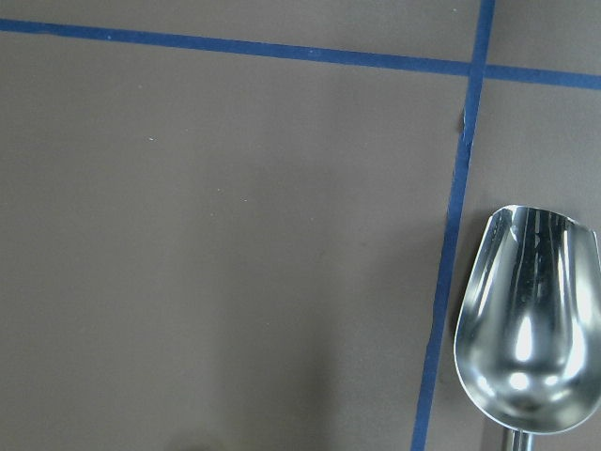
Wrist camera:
**Depth reading at the metal scoop @ (526,319), in mm? A rough figure will do. Just the number.**
301

**How far are the metal scoop @ (526,319) and the surface at (542,17) from each other, in mm? A rough figure will do. Just the number.**
214

**Depth reading at the surface at (223,178), in mm? A rough figure will do. Just the number.**
340

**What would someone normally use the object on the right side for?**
Scooping up dry goods or ice

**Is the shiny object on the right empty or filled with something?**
It is empty.

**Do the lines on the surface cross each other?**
Yes, two blue lines cross near the top right.

